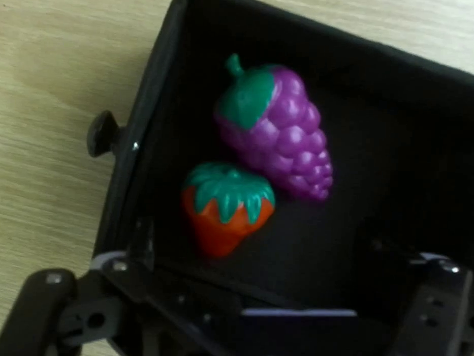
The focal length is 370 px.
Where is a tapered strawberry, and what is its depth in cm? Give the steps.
Pixel: (222, 214)
Endpoints: (193, 225), (255, 174)
Span in pixels = √((255 - 193)² + (225 - 174)²) = 80 px
Real span ≈ 3.9 cm
Distance = focal length × real span / span in pixels = 370 × 3.9 / 80 = 18.0 cm
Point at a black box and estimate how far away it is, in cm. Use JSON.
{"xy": [370, 157], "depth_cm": 21.2}
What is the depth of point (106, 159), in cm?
21.6
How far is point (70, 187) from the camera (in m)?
0.22
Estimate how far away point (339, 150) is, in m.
0.21
